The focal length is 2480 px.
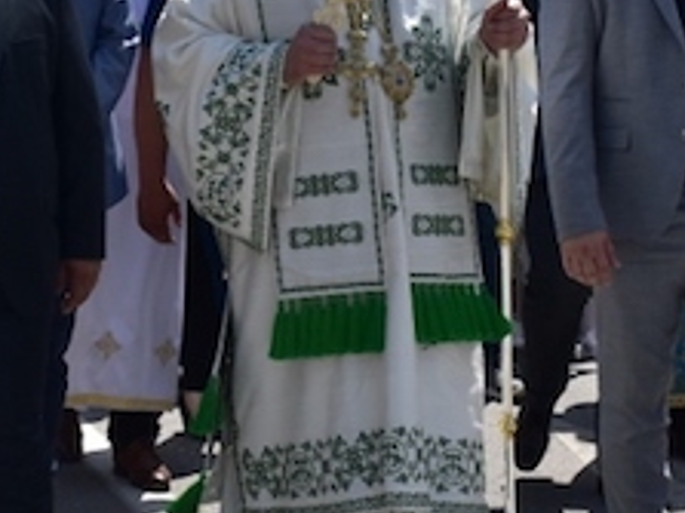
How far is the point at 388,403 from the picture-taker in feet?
18.0

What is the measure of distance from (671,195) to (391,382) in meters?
0.85

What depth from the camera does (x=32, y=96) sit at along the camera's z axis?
5.52 metres

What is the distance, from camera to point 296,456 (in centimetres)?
553

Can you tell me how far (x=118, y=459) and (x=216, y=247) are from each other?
960mm

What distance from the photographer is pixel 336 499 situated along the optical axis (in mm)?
5465

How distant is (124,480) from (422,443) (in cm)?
269

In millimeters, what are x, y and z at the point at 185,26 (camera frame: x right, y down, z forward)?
(-359, -527, 5661)

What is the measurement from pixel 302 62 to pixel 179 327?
266cm

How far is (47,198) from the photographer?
5.53 m

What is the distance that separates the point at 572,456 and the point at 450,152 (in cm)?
295

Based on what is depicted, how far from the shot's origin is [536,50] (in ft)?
21.2

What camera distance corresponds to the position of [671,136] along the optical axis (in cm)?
580

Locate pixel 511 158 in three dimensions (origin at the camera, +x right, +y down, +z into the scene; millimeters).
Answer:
(384, -224, 5645)

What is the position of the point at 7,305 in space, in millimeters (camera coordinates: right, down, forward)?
(-749, 110, 5540)

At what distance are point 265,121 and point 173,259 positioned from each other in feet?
8.05

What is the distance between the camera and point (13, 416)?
555cm

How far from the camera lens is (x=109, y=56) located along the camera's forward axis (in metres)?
7.43
